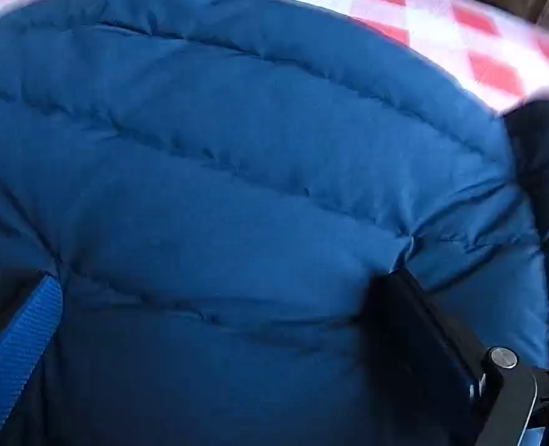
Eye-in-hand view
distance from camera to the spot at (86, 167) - 12 cm.
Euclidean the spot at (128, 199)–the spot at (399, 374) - 10 cm.
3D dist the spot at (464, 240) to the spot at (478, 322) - 3 cm.
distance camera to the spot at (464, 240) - 12 cm.
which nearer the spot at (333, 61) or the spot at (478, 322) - The spot at (478, 322).
